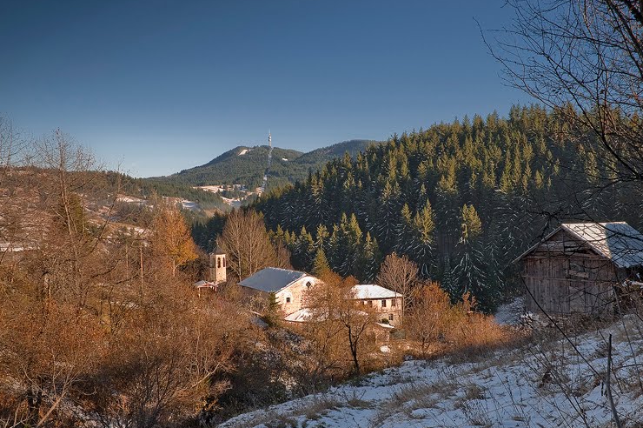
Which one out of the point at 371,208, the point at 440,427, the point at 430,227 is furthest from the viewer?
the point at 371,208

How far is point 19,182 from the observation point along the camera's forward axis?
15.4 m

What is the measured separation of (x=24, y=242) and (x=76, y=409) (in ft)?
19.2

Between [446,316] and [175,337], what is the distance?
59.4 feet

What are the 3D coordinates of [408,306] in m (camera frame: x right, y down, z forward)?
(7.52, 7.91, 36.57)

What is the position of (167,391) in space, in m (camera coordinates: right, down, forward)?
(-4.14, 4.85, 12.29)

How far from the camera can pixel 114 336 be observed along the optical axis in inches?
595

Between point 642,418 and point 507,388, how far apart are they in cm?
280

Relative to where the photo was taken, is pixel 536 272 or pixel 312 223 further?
pixel 312 223

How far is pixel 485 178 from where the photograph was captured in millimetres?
58028

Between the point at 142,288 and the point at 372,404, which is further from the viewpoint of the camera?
the point at 142,288

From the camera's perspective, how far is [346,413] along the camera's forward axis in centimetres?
734

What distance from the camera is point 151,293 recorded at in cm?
1843

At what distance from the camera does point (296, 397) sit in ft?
33.0

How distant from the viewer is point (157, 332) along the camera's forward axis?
52.2ft

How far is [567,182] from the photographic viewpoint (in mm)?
3517

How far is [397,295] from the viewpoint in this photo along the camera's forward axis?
38.1 meters

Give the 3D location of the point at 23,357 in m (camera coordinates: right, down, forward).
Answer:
(-7.67, 3.75, 12.12)

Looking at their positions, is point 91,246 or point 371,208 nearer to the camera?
point 91,246

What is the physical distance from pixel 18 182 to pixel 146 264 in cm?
808

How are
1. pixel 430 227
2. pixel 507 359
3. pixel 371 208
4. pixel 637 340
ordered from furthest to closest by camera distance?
1. pixel 371 208
2. pixel 430 227
3. pixel 507 359
4. pixel 637 340

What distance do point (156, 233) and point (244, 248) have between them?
2732cm

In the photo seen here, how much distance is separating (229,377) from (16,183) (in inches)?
391
